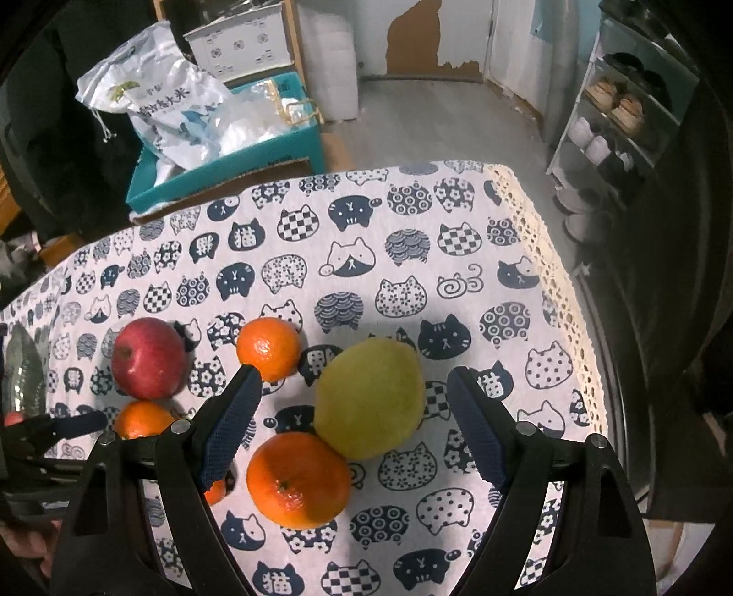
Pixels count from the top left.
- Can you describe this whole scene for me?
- A black two-fingered gripper hovers over a table with several pieces of fruit on a cat-print cloth edged with lace. Behind the table are a box holding plastic bags and a grey floor, and a rack of shoes stands to the right.
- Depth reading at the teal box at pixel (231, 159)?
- ~0.362 metres
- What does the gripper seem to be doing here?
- It seems to be reaching to pick up fruit from the table.
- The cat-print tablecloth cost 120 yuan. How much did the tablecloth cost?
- 120 yuan
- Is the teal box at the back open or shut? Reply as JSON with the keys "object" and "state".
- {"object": "teal box", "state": "open"}
